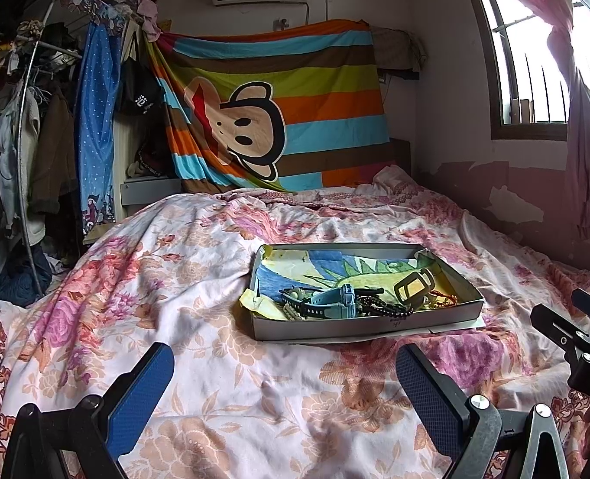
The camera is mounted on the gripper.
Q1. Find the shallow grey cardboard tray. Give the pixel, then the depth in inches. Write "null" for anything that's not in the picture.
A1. (359, 330), 12.2 inches

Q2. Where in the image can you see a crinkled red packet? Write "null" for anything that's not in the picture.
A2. null

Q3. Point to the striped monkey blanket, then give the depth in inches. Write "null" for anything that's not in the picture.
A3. (272, 111), 61.7 inches

